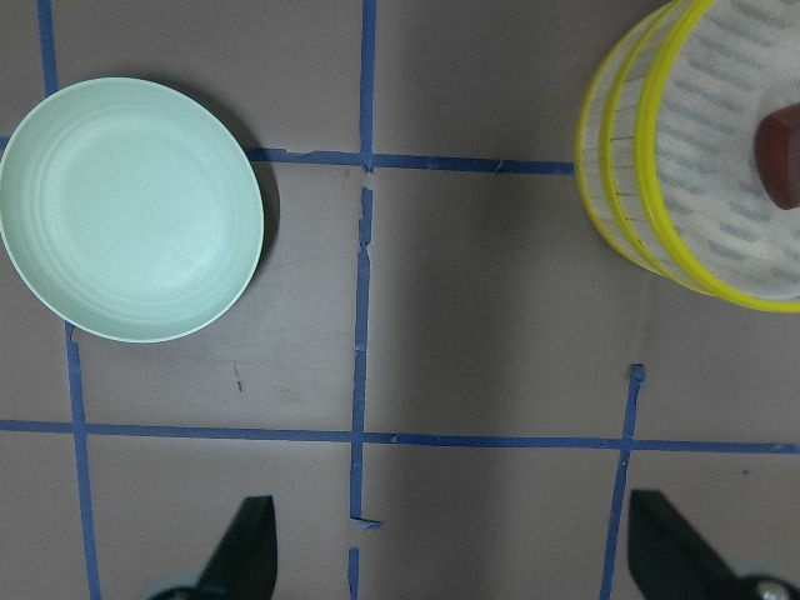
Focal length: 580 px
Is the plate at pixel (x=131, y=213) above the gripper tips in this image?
Yes

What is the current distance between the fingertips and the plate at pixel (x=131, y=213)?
About 15.7 inches

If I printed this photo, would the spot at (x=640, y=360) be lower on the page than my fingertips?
No

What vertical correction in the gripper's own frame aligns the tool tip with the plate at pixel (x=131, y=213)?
Up by 3.7 inches

